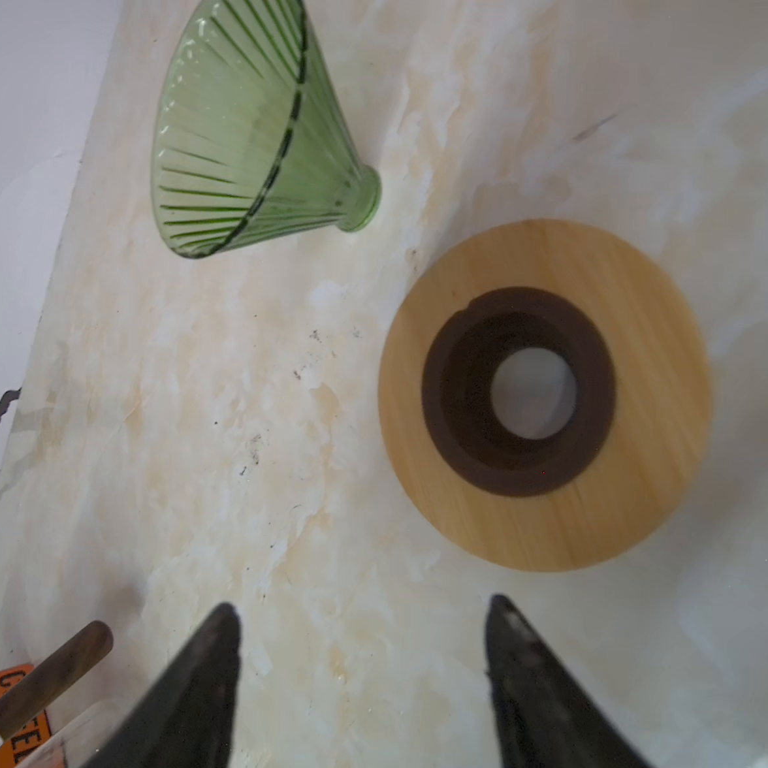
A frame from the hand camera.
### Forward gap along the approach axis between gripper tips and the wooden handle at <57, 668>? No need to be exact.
101 mm

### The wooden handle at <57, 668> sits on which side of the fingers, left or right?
left

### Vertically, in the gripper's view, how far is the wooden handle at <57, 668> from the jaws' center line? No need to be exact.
down by 179 mm

